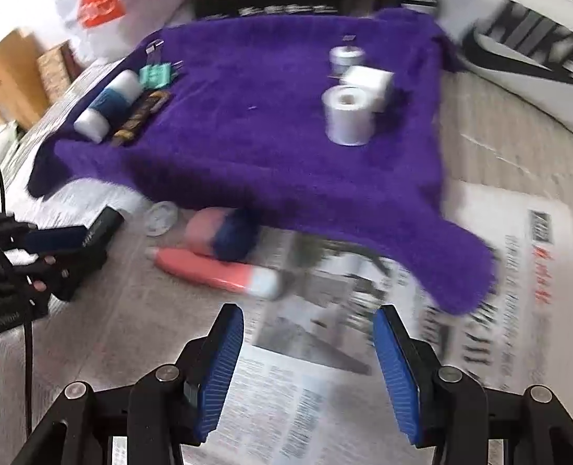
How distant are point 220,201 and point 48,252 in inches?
4.92

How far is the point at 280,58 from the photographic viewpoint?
11.07 inches

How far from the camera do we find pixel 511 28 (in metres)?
0.162

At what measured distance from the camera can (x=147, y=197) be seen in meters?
0.221

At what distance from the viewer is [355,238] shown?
0.166m

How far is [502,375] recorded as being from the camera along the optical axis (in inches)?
4.68

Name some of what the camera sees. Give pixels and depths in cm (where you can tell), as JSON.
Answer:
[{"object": "white Nike bag", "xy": [557, 48]}, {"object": "clear round lid", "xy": [160, 217]}, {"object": "pink tube", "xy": [218, 268], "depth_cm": 16.7}]

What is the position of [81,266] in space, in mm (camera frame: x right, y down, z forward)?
(-139, 23, 183)

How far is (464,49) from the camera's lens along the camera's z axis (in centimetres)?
21.4

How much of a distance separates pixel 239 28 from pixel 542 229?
33.4 centimetres

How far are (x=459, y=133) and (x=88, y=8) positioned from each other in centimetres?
46.8

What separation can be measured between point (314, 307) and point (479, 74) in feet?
0.825

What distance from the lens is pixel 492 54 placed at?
19.4 cm

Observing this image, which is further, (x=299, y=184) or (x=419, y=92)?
(x=419, y=92)

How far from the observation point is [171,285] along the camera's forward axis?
0.182 meters

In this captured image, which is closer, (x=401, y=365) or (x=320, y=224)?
(x=401, y=365)

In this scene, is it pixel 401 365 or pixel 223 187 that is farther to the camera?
pixel 223 187

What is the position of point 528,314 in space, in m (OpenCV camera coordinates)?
(0.126, 0.044, 0.129)
